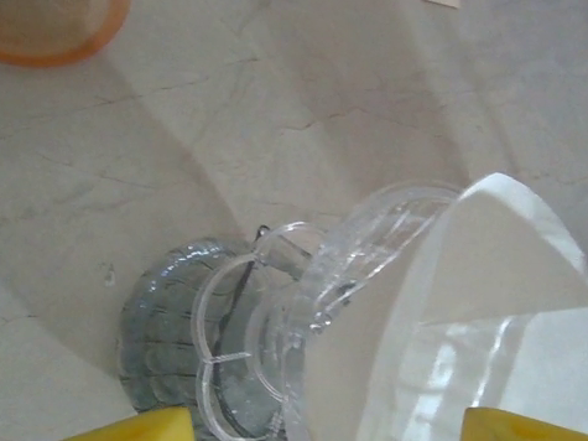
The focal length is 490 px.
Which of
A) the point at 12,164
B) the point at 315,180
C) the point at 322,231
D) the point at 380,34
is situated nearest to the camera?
the point at 12,164

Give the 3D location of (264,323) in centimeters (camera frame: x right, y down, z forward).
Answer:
(-1.1, 3.9, 18.4)

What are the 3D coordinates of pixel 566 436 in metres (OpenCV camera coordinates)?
(0.042, 0.034, 0.071)

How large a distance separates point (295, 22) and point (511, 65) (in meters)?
0.250

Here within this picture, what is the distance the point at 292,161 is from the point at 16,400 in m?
0.200

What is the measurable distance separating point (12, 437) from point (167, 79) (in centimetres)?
19.7

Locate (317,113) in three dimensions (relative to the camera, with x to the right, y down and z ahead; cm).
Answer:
(1.7, -7.3, 33.6)

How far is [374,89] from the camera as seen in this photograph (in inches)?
14.47

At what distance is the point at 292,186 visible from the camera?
1.048 ft

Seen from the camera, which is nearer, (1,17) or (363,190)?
(1,17)

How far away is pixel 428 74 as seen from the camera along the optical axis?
0.401 m

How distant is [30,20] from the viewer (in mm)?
247

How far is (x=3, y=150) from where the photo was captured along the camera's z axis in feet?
0.777

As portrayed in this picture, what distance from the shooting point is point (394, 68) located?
380mm

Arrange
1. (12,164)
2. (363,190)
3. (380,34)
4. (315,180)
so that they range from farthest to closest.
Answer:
(380,34) → (363,190) → (315,180) → (12,164)

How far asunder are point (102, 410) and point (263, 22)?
248 mm

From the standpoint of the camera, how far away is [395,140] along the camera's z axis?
1.225ft

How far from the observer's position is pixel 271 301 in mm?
188

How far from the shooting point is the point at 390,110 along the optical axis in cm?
37.4

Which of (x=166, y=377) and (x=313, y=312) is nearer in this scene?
(x=313, y=312)

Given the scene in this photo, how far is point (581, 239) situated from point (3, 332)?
0.527 metres

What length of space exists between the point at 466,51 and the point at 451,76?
0.035m
